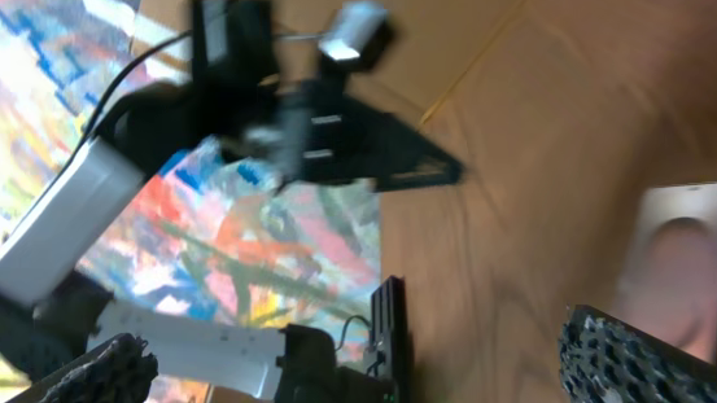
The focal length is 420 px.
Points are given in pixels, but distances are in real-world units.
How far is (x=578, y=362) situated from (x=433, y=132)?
757mm

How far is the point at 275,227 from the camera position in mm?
1108

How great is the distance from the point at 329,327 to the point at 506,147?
950 millimetres

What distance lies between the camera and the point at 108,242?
3.797ft

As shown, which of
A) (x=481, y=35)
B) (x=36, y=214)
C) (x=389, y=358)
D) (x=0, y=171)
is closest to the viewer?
(x=36, y=214)

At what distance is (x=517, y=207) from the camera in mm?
498

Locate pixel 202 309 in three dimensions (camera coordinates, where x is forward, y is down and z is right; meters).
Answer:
(1.316, 0.343, -0.495)

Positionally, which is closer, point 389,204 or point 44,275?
point 44,275

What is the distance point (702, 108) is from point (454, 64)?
1.683 feet

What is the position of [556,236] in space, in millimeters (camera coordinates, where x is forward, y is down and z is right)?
(426, 35, 196)

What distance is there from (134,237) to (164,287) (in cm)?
19.9

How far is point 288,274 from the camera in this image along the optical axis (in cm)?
121.1

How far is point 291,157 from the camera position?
0.258m

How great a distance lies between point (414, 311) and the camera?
59.4 centimetres

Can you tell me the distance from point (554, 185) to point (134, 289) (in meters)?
1.243

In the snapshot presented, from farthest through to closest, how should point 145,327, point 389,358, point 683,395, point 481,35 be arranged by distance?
point 481,35, point 389,358, point 145,327, point 683,395

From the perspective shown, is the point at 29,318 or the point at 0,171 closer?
the point at 29,318

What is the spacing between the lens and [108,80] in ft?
2.930

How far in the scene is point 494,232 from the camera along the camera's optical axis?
0.517 meters

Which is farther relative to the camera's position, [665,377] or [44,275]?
[44,275]

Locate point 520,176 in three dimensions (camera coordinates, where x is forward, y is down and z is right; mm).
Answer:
(520, -30, 197)

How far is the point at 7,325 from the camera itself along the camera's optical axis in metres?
0.344

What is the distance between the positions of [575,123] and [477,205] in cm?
15.7
